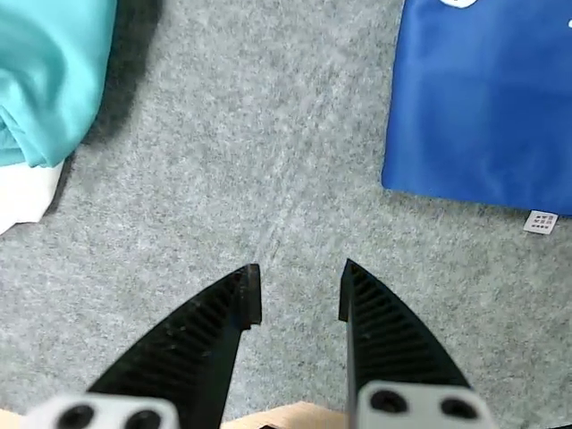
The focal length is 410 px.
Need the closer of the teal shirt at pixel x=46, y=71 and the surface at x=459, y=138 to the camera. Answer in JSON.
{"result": "teal shirt at pixel x=46, y=71"}

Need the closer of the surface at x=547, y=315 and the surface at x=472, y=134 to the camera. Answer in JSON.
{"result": "surface at x=472, y=134"}

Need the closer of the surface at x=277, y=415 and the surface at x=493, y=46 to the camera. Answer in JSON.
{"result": "surface at x=493, y=46"}

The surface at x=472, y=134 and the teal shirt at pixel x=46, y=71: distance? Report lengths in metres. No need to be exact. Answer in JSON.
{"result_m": 0.21}

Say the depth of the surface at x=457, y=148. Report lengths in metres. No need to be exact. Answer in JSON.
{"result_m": 0.22}

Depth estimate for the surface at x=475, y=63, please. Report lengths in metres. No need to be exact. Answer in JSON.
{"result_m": 0.21}

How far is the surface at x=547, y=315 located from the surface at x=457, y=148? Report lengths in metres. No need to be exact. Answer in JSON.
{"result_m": 0.13}

